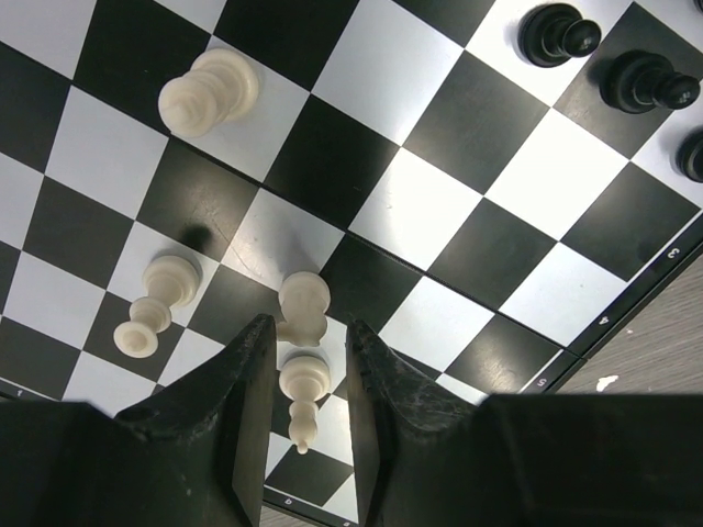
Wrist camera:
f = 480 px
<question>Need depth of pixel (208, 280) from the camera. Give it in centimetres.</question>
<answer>16.5 cm</answer>
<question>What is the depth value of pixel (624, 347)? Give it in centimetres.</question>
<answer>20.4 cm</answer>
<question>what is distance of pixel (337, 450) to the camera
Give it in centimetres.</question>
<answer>20.5 cm</answer>
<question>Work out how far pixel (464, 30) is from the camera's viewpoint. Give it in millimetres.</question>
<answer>132 mm</answer>
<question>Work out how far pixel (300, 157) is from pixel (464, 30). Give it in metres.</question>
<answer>0.058 m</answer>
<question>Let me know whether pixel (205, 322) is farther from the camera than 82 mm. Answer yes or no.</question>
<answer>yes</answer>
